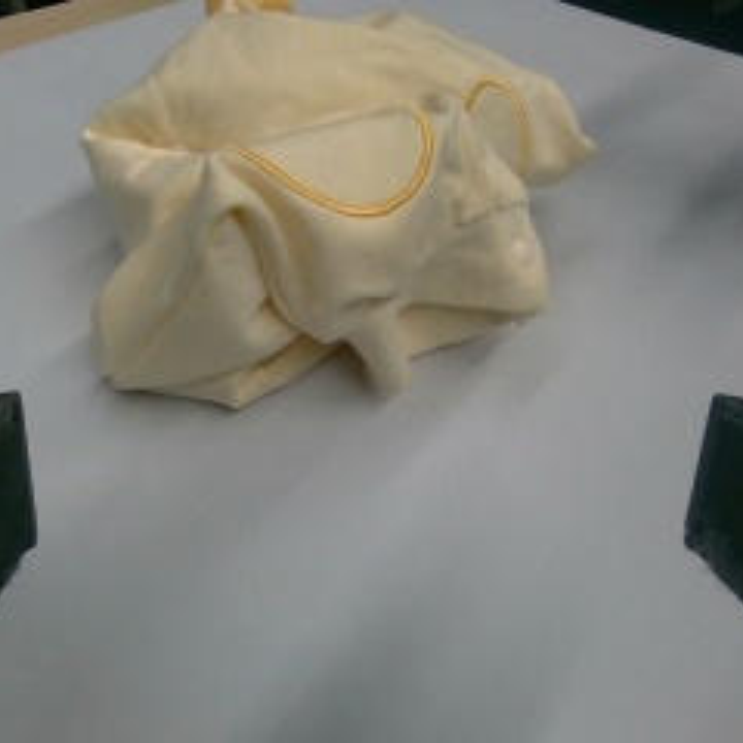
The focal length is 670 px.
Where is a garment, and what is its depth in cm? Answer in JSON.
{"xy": [320, 156], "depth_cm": 18.0}
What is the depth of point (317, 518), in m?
0.195
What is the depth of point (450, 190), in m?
0.197
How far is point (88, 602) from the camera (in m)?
0.173
